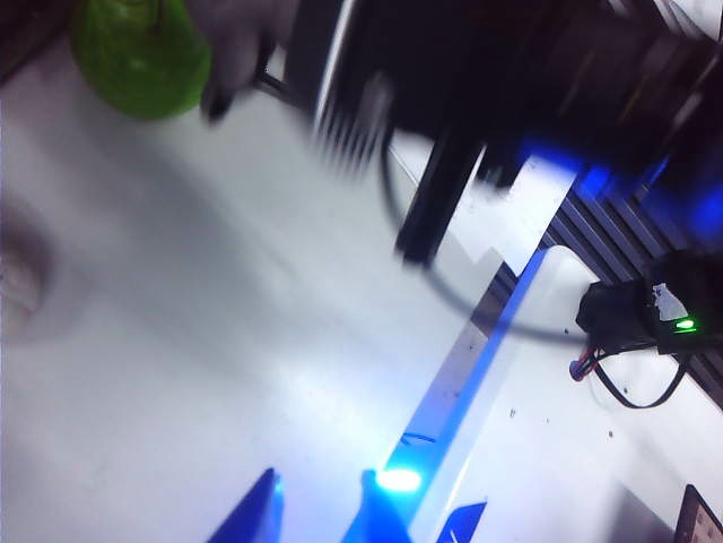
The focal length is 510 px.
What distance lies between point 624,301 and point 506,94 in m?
0.352

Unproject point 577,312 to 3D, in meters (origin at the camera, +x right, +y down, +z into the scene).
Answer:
(0.204, 0.039, 0.507)

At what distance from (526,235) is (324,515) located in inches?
12.31

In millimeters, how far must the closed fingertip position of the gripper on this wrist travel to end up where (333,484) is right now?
278

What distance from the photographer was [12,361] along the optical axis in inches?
10.80

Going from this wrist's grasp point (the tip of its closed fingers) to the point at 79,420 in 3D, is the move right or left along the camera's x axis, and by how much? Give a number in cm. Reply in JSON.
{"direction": "left", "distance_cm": 15.2}

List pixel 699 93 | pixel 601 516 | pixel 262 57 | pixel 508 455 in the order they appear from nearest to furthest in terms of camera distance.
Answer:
pixel 699 93 < pixel 262 57 < pixel 508 455 < pixel 601 516

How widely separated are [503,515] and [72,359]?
0.334 metres

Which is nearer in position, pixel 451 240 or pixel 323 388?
pixel 323 388

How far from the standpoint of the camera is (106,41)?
0.895 feet

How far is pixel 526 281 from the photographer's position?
49.0 cm

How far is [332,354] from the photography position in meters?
0.370

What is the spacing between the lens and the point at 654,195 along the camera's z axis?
162 mm

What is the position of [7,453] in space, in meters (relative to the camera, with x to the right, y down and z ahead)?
(-0.188, 0.093, 0.265)

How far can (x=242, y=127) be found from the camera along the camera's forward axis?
371 millimetres

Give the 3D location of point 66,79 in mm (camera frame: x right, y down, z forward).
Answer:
(-187, -119, 316)

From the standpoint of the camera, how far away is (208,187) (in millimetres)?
348

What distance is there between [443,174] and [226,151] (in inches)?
8.61

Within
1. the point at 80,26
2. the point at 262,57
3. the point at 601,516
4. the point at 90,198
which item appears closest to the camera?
the point at 262,57

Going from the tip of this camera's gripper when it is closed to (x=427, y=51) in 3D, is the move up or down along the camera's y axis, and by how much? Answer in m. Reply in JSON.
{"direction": "up", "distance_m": 0.087}

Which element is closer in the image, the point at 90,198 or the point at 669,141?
the point at 669,141

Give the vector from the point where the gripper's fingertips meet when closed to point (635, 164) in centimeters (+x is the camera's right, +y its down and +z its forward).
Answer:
(9.2, -7.2, 6.6)

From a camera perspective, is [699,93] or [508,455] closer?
[699,93]

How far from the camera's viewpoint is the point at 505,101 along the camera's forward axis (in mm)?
168

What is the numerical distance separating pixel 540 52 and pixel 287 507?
0.299 m

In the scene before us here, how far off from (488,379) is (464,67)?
13.97 inches

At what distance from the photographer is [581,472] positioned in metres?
0.468
